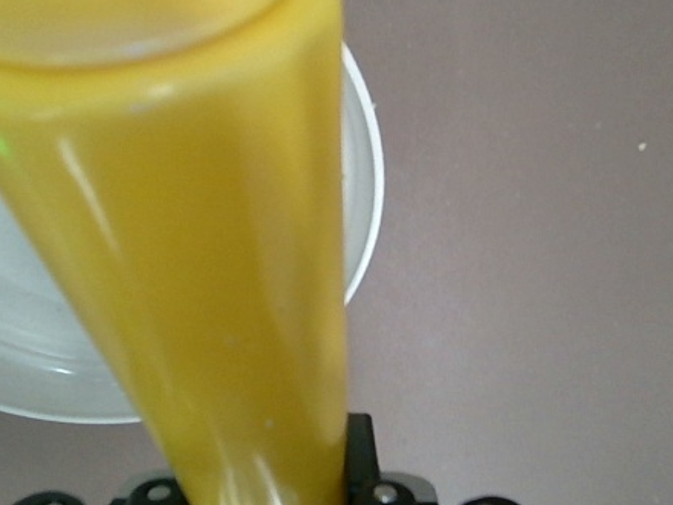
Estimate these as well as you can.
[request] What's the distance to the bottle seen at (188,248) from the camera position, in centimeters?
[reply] Roughly 8.4 centimeters
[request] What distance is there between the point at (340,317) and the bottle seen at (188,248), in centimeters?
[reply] Roughly 9.3 centimeters
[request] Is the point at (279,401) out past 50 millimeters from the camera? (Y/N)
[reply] Y
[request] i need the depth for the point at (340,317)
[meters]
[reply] Roughly 0.172 meters
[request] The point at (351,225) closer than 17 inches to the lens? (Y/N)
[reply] Y
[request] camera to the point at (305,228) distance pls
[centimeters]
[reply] Roughly 10.3 centimeters
